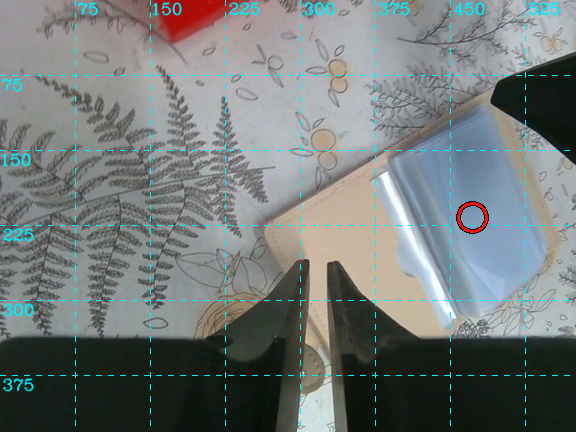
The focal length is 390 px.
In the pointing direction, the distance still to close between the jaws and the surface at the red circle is 6.2 cm.
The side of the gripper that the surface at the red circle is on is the right.
